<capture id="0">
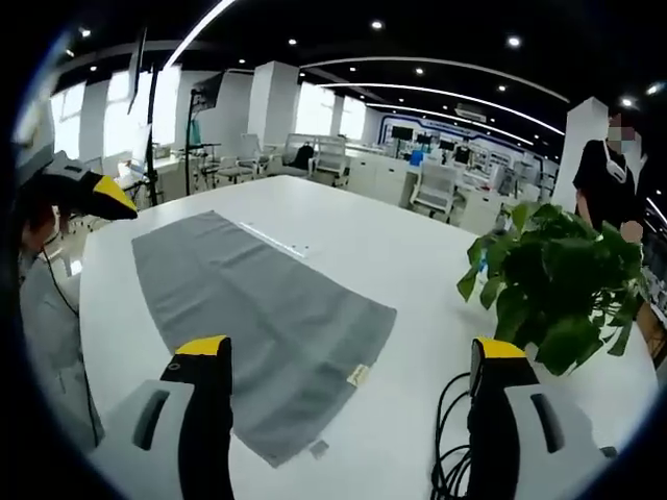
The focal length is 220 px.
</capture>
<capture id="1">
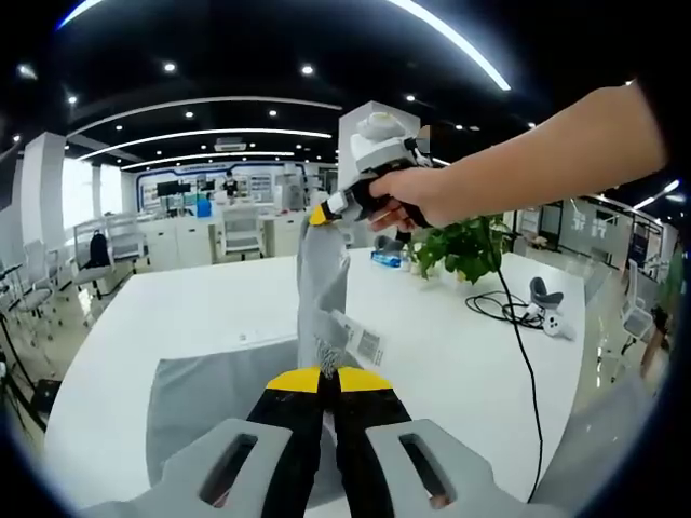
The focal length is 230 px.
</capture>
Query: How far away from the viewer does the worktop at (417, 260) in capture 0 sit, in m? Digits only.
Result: 0.587
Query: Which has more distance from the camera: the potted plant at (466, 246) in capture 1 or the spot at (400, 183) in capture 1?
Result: potted plant at (466, 246) in capture 1
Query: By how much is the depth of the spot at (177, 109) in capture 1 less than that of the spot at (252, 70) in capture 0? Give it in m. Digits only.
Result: 0.938
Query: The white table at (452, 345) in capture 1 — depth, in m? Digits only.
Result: 0.458
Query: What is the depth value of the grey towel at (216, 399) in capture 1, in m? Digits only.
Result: 0.287
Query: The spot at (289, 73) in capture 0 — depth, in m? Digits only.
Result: 3.650
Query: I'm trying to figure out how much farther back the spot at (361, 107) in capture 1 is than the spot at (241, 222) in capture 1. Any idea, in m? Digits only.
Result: 0.671
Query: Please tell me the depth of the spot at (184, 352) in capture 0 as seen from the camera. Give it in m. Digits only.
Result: 0.068
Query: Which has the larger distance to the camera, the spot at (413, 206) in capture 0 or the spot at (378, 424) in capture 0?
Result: spot at (413, 206) in capture 0
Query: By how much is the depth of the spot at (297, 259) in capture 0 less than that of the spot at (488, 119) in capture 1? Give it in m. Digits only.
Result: 2.432
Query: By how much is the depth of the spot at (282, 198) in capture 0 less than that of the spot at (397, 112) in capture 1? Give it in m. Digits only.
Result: 2.104
